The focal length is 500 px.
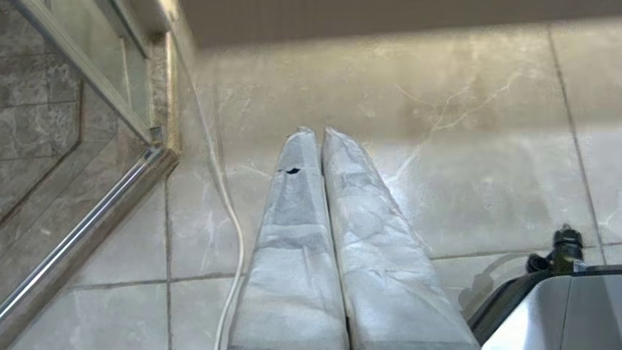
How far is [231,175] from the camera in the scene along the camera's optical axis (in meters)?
0.624

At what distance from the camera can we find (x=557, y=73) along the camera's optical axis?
2.239 feet

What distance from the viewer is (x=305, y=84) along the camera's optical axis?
0.663 metres

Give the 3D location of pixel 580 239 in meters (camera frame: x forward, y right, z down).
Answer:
(0.436, 0.225, 0.054)

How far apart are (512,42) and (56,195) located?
0.630 metres

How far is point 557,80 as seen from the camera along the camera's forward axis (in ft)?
2.230

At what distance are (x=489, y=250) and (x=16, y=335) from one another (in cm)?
56.6

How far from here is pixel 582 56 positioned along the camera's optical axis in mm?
691

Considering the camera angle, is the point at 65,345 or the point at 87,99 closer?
the point at 65,345

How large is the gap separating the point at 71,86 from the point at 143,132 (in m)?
0.148

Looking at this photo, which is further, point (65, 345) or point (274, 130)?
point (274, 130)

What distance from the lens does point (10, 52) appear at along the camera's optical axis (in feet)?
2.015

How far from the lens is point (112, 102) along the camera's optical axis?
17.95 inches

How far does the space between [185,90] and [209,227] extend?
0.186m

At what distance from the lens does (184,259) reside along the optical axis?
0.588 meters

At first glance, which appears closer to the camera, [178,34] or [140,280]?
[140,280]

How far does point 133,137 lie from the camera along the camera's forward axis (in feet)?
1.915

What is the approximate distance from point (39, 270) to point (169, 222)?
0.154 metres

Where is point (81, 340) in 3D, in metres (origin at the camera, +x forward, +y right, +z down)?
(0.548, -0.269, 0.191)

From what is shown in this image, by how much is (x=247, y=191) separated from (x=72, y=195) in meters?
0.209

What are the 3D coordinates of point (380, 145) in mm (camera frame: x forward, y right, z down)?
(646, 84, -38)
